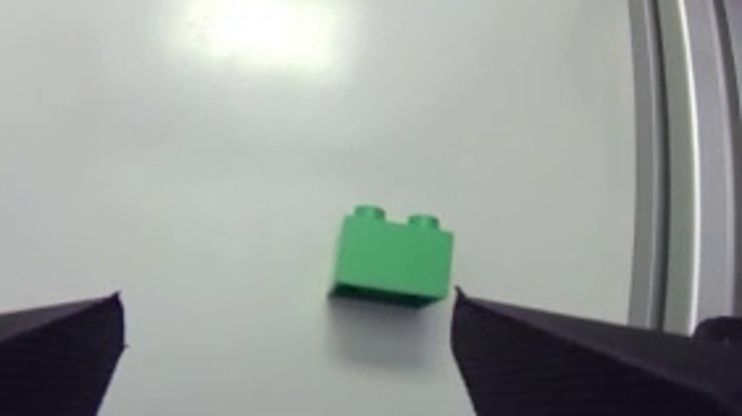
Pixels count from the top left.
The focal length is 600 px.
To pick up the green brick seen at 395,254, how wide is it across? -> 2.2 cm
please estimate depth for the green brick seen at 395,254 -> 15.9 cm
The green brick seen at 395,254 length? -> 3.1 cm
